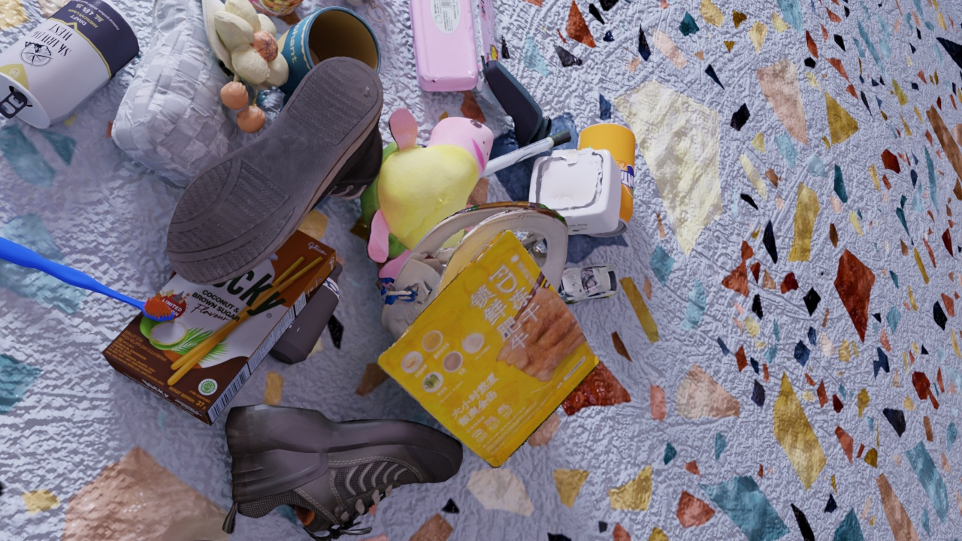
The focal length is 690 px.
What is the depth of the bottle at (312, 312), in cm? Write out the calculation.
Opposite edges: (341, 266), (274, 359)
Real span ≈ 11.1 cm
Span in pixels = sqrt((341 - 274)^2 + (359 - 266)^2) = 115 px
Distance = focal length * real span / span in pixels = 690 * 11.1 / 115 = 66.6 cm
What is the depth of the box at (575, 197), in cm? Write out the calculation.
Opposite edges: (528, 193), (621, 193)
Real span ≈ 11.6 cm
Span in pixels = 621 - 528 = 93 px
Distance = focal length * real span / span in pixels = 690 * 11.6 / 93 = 86.1 cm
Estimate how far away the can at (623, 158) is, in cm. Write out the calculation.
Opposite edges: (606, 123), (606, 237)
Real span ≈ 15.5 cm
Span in pixels = 237 - 123 = 114 px
Distance = focal length * real span / span in pixels = 690 * 15.5 / 114 = 93.8 cm
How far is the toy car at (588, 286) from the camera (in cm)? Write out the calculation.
Opposite edges: (558, 290), (617, 279)
Real span ≈ 8.0 cm
Span in pixels = sqrt((617 - 558)^2 + (290 - 279)^2) = 60 px
Distance = focal length * real span / span in pixels = 690 * 8.0 / 60 = 92.0 cm
